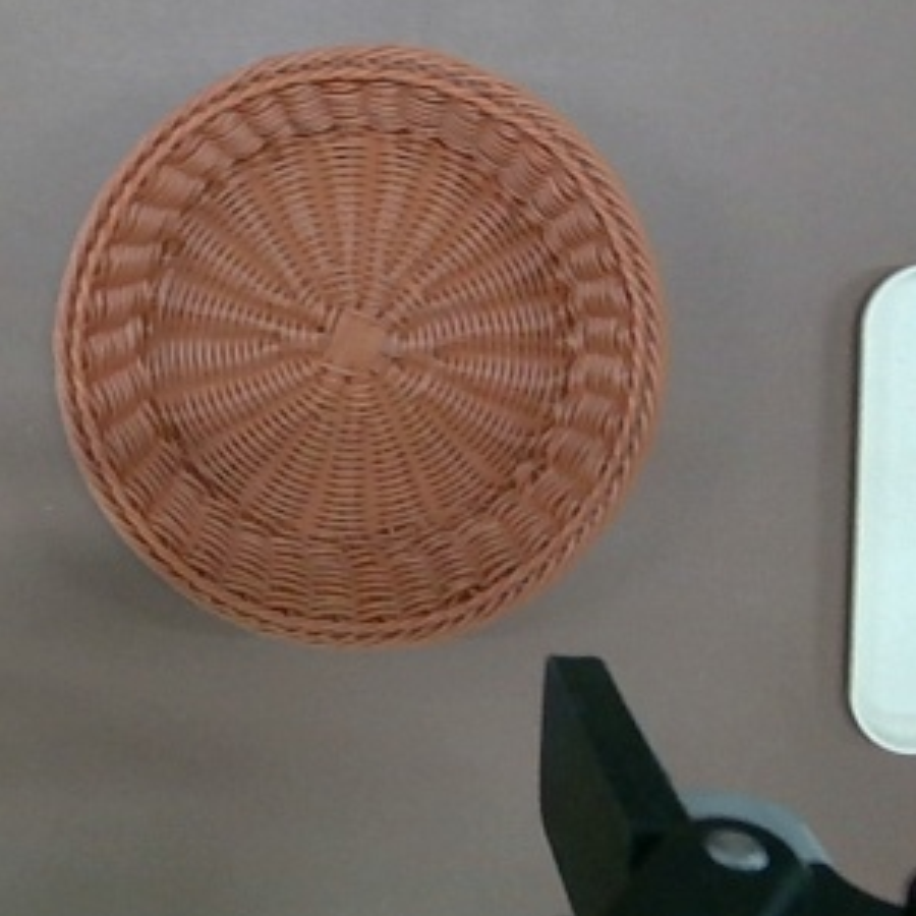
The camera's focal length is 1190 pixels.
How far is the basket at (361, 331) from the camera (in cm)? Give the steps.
True size ≈ 29.4 cm
Edges: (147, 562), (576, 132)
Size in the image = sqrt((576 - 147)^2 + (562 - 132)^2) = 607 px
Depth = focal length * true size / size in the image = 1190 * 29.4 / 607 = 57.6 cm
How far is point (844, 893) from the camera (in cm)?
10.7
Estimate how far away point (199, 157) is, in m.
0.580
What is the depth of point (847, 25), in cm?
60.9
